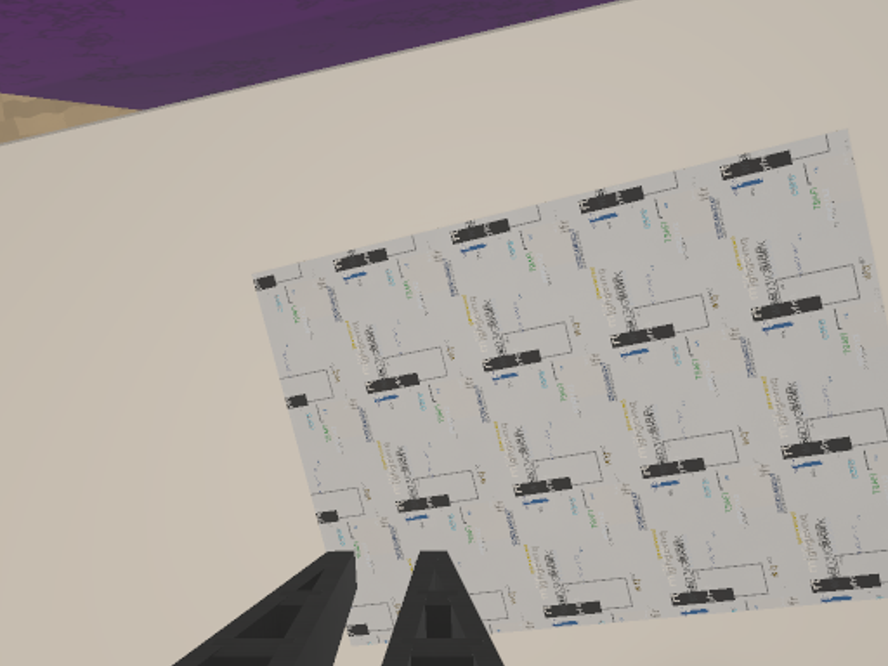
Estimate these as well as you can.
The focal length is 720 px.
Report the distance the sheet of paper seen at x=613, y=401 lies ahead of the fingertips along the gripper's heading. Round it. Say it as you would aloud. Twenty-three centimetres
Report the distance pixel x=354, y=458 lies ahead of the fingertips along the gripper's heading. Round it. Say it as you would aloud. Twenty-six centimetres
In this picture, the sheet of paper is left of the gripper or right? Right
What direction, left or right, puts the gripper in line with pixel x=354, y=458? Left
